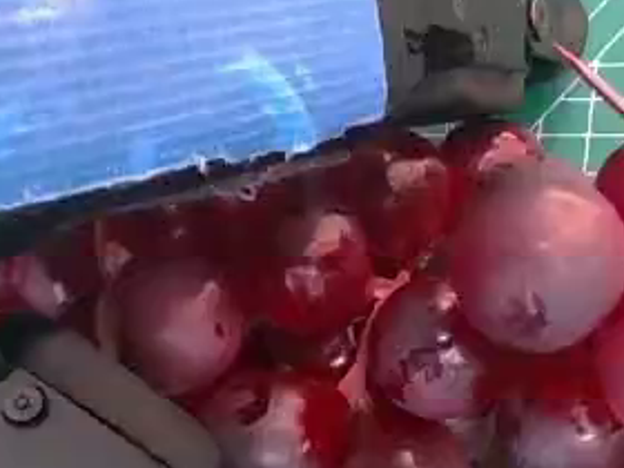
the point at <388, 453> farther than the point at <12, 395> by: 0.029 m
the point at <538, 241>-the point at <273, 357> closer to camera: the point at <538, 241>
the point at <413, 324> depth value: 0.100 m
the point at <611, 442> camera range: 0.087 m
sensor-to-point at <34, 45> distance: 0.061 m
